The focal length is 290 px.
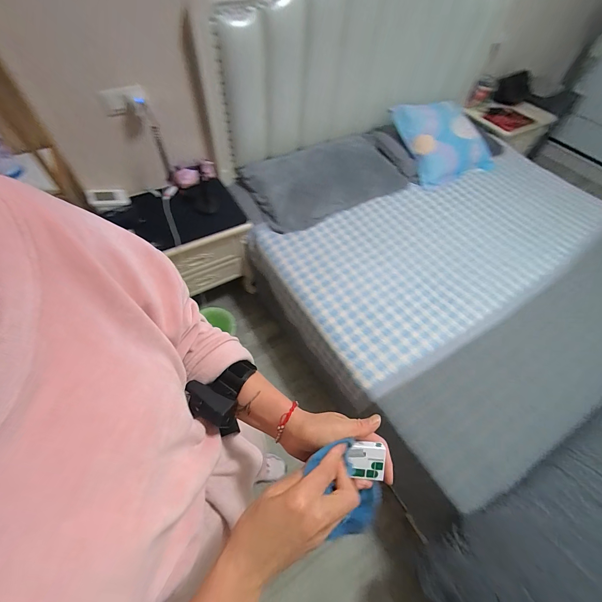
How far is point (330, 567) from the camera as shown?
1027mm

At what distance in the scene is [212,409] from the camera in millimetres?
335

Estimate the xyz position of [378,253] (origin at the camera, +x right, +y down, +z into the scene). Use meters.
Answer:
(0.341, -0.212, 1.276)

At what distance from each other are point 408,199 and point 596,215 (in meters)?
0.941

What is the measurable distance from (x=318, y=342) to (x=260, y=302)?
56.9 cm

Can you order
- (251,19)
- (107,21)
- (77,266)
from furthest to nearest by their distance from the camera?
(251,19), (107,21), (77,266)

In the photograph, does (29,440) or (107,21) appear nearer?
(29,440)

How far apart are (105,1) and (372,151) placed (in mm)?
1206

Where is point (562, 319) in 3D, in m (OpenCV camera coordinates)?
(1.033, 0.072, 1.154)

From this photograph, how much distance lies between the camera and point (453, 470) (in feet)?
2.601

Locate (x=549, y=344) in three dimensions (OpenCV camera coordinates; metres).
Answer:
(0.919, 0.159, 1.080)

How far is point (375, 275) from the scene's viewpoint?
118.9 cm

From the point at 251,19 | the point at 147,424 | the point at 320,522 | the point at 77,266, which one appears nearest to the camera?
the point at 77,266

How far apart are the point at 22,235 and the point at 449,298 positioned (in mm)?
1235

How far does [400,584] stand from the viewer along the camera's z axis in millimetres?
1055

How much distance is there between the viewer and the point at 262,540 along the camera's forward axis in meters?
0.266

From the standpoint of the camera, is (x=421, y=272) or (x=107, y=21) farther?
(x=421, y=272)

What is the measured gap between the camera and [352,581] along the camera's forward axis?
0.992 meters

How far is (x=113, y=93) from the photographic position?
989mm

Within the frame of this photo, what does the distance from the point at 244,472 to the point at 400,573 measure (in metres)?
1.077

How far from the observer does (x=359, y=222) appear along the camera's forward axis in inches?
54.13

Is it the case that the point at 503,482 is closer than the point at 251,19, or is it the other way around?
the point at 503,482

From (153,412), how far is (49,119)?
1337 mm
